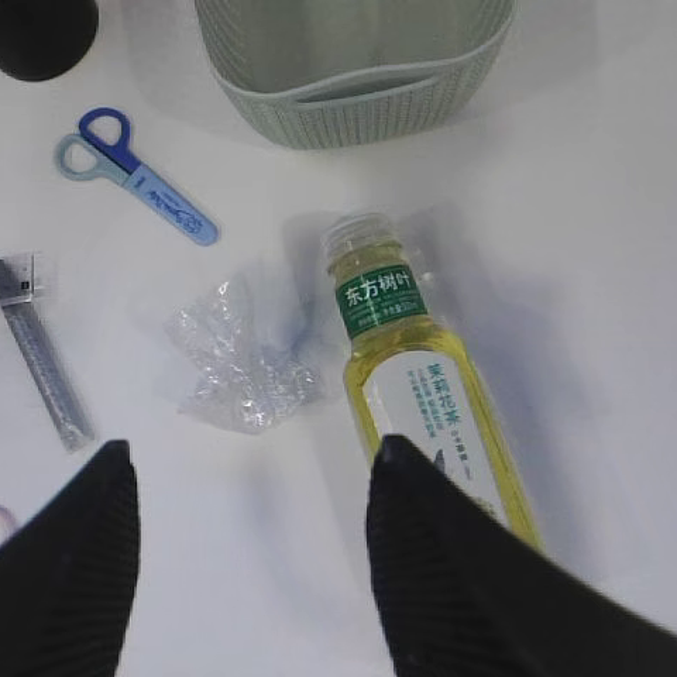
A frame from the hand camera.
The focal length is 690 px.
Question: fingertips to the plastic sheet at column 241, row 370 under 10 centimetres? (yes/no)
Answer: no

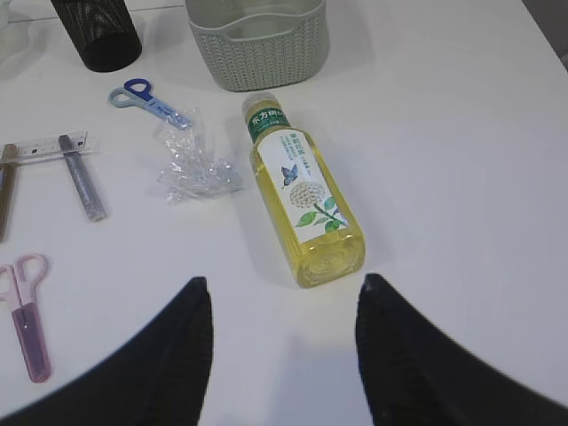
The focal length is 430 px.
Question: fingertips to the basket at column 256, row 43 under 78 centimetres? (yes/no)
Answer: yes

